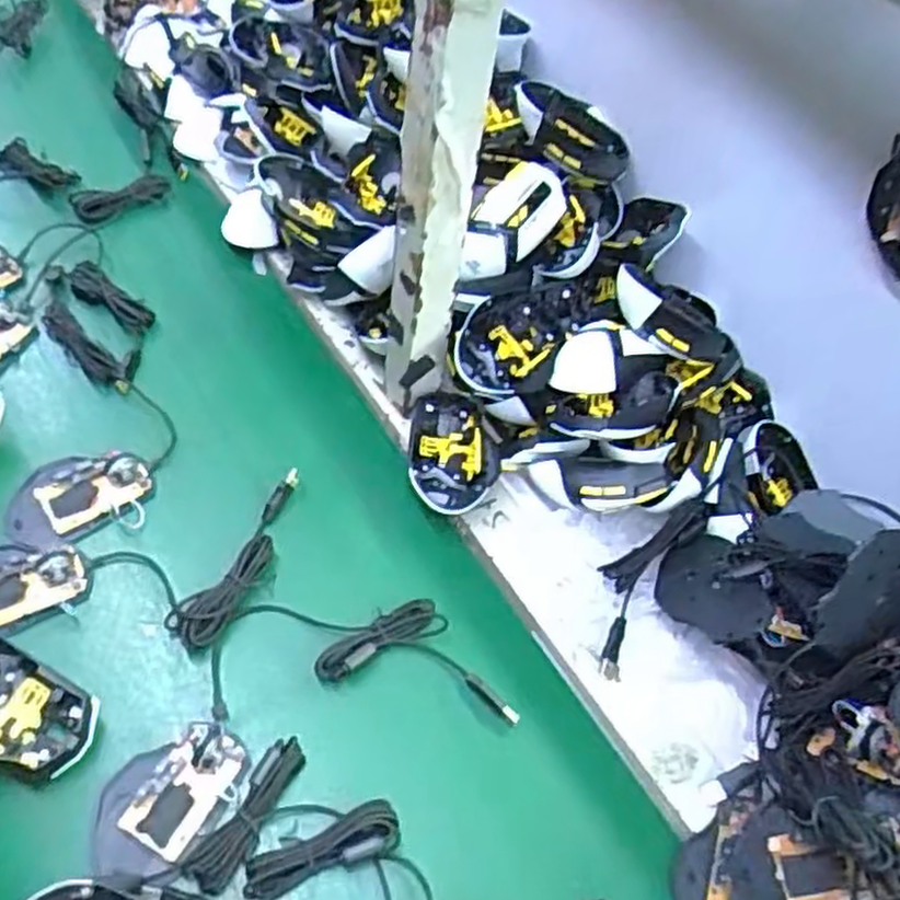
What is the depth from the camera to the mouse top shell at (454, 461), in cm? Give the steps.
Edges: (454, 393), (454, 516)
Actual size across the view ≈ 10.4 cm
Size in pixels = 516 − 393 = 123 px
Focal length ≈ 840 px
Distance from the camera = focal length × actual size ÷ size in pixels = 840 × 10.4 ÷ 123 = 71.0 cm
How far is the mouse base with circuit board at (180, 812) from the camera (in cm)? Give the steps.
Edges: (215, 723), (101, 878)
Actual size across the view ≈ 12.6 cm
Size in pixels = √((215 − 101)² + (878 − 723)²) = 192 px
Distance from the camera = focal length × actual size ÷ size in pixels = 840 × 12.6 ÷ 192 = 55.1 cm
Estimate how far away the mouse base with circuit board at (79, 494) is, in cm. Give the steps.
Edges: (4, 519), (154, 480)
Actual size across the view ≈ 12.3 cm
Size in pixels = √((154 − 4)² + (519 − 480)²) = 155 px
Distance from the camera = focal length × actual size ÷ size in pixels = 840 × 12.3 ÷ 155 = 66.7 cm
